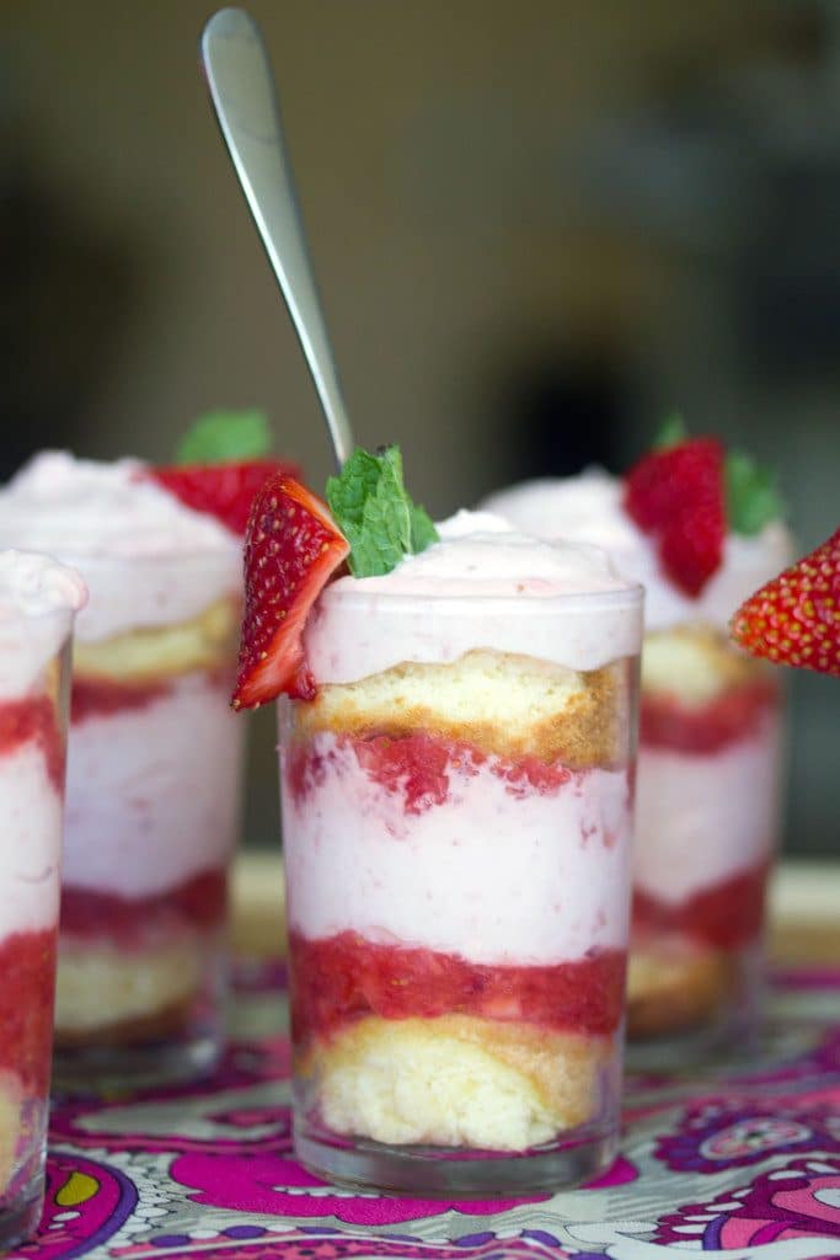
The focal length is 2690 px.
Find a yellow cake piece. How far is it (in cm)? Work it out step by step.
Pixel: (481, 706)
Opposite edges: (300, 706), (615, 713)
Size in pixels = sqrt((615 - 300)^2 + (713 - 706)^2) = 315 px
Real size: about 5.3 cm
Distance from the camera = focal length * real size / size in pixels = 2690 * 5.3 / 315 = 45.3 cm
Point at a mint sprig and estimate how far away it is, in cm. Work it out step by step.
Pixel: (376, 512)
Opposite edges: (359, 448), (392, 567)
Size in pixels = sqrt((392 - 359)^2 + (567 - 448)^2) = 123 px
Real size: about 2.1 cm
Distance from the camera = focal length * real size / size in pixels = 2690 * 2.1 / 123 = 45.9 cm
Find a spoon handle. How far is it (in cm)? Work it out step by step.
Pixel: (269, 191)
Opposite edges: (220, 9), (346, 459)
Size in pixels = sqrt((346 - 220)^2 + (459 - 9)^2) = 467 px
Real size: about 8.5 cm
Distance from the camera = focal length * real size / size in pixels = 2690 * 8.5 / 467 = 49.0 cm
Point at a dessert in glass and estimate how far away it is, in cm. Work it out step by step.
Pixel: (456, 860)
Opposite edges: (451, 1194), (461, 513)
Size in pixels = sqrt((461 - 451)^2 + (1194 - 513)^2) = 681 px
Real size: about 11.5 cm
Distance from the camera = focal length * real size / size in pixels = 2690 * 11.5 / 681 = 45.4 cm
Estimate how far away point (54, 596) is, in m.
0.436
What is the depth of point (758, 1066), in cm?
55.3
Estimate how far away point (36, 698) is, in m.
0.432
